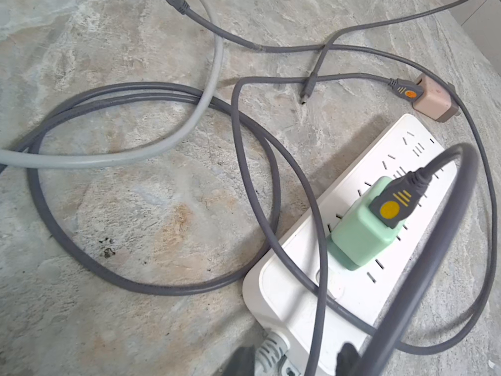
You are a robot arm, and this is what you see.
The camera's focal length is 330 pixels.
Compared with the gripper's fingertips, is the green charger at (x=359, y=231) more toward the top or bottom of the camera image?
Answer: The green charger at (x=359, y=231) is nearer the top of the camera image than the gripper's fingertips.
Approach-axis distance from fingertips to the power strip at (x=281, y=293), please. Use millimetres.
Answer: The power strip at (x=281, y=293) is 71 millimetres ahead.
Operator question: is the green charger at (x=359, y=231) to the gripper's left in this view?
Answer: No
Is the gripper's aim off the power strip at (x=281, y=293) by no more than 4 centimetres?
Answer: No
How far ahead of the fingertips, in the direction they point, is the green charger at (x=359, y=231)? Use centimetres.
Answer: The green charger at (x=359, y=231): 8.5 centimetres.
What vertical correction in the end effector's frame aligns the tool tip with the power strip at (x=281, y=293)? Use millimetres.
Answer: The up/down offset of the power strip at (x=281, y=293) from the tool axis, in the gripper's frame, is 51 millimetres down.
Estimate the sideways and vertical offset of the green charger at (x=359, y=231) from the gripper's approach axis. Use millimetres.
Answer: Move the gripper 35 millimetres right and 23 millimetres down.
